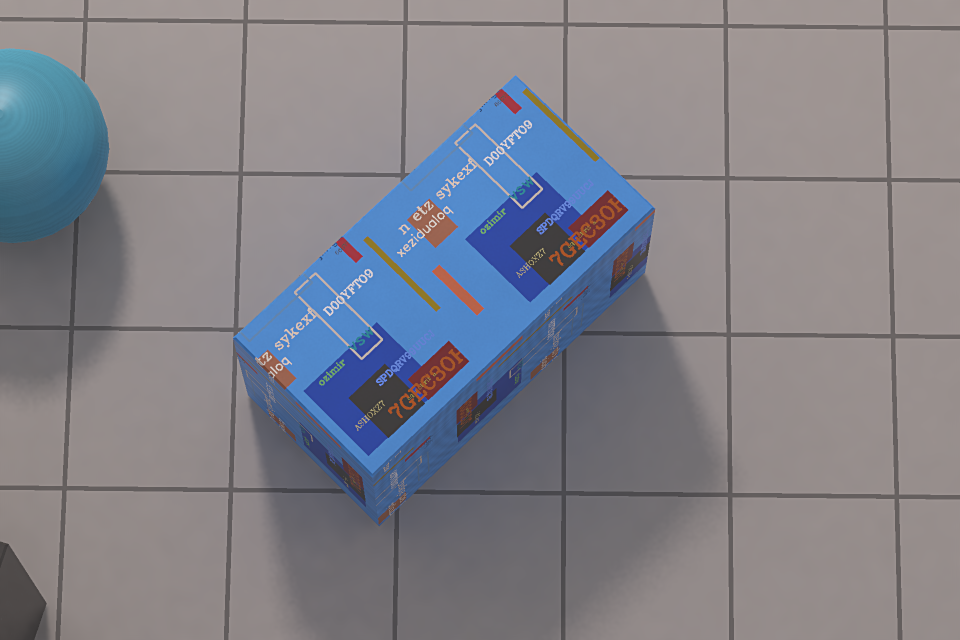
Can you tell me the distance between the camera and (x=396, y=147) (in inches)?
47.35

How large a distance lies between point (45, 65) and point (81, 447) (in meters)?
0.132

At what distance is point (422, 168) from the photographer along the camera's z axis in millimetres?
1121

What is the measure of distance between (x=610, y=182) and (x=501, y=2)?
0.124 meters

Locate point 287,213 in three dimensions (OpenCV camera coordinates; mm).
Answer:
(-68, -38, 1196)

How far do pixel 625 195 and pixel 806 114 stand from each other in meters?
0.115

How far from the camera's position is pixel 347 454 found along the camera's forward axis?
109.9cm

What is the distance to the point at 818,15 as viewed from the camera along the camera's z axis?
1.216 meters

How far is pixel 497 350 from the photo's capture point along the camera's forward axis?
1104mm

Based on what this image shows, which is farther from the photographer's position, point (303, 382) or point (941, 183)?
point (941, 183)

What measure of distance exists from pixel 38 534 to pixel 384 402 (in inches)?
5.70

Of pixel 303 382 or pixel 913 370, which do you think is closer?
pixel 303 382

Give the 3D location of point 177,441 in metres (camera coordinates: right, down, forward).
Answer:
(-0.105, 0.042, 1.174)

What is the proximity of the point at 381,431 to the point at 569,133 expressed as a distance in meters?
0.119

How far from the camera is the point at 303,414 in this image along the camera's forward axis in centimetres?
110.9

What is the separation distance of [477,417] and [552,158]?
0.312 ft

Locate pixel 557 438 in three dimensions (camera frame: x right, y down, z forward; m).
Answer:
(0.027, 0.041, 1.174)

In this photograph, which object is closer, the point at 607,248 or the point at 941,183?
the point at 607,248

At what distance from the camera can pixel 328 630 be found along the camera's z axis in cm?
115.6

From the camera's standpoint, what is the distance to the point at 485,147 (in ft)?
3.685

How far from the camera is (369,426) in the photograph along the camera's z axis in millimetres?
1097
